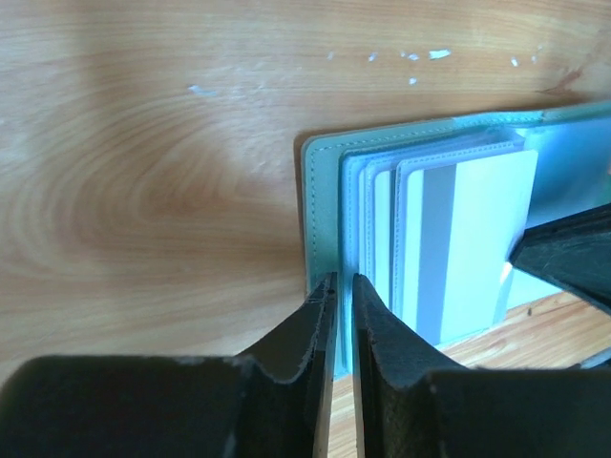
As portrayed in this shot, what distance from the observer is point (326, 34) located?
118 mm

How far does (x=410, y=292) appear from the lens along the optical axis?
0.511 ft

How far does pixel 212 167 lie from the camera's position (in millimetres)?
120

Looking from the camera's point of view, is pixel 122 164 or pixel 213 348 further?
pixel 213 348

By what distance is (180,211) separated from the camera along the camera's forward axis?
0.400ft

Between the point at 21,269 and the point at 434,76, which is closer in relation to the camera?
the point at 21,269

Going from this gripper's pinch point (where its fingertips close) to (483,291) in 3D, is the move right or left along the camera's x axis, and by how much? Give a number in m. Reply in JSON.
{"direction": "right", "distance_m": 0.062}

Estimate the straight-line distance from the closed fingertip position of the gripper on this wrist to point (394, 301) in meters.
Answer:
0.02

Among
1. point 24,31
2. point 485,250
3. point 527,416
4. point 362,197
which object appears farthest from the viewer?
point 485,250

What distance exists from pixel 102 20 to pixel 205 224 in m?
0.06

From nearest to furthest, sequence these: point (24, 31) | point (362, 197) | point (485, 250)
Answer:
point (24, 31), point (362, 197), point (485, 250)

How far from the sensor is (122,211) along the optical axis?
0.12m

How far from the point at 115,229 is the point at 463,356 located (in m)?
0.19

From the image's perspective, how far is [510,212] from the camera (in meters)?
0.15

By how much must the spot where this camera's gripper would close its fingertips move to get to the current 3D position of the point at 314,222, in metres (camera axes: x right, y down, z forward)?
(-0.011, -0.021, -0.010)

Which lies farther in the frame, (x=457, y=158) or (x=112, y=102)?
(x=457, y=158)

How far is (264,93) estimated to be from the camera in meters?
0.12

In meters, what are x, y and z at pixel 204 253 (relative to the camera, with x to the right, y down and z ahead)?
(-0.031, 0.007, 0.130)

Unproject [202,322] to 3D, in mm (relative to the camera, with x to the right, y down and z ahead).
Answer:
(-33, 31, 140)

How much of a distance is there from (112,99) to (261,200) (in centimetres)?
4.8

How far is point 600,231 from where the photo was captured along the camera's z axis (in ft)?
0.47

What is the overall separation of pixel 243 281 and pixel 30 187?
0.209 feet

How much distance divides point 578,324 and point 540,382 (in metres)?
0.30

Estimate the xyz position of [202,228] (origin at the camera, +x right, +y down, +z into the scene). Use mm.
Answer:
(-30, 0, 127)

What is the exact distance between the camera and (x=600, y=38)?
0.17m

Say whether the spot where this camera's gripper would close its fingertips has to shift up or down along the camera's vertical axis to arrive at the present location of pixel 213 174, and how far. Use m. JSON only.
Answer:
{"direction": "up", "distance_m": 0.035}

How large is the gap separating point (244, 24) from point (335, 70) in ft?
0.10
